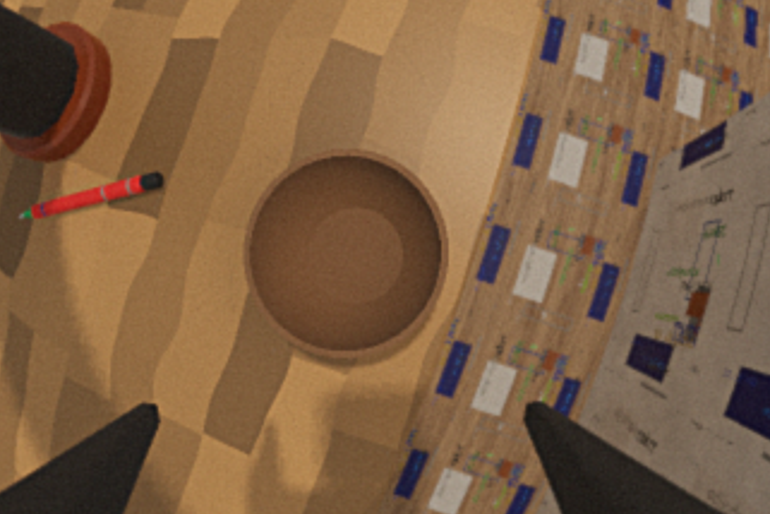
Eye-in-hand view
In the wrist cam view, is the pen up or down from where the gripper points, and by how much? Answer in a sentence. To bring the jaws onto the pen vertically in the wrist view, the gripper should travel 24 mm up.
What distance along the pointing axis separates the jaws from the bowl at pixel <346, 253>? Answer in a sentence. In the pointing direction, the distance still to close between the jaws and the bowl is 131 mm.
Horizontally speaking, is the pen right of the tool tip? No
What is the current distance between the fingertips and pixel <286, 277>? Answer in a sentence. The gap between the jaw tips and pixel <286, 277> is about 127 mm.
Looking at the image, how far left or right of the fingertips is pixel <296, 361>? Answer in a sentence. To line the gripper up with pixel <296, 361>, it needs to move 22 mm left.
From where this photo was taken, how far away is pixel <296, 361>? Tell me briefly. Pixel <296, 361> appears at a camera distance of 240 mm.
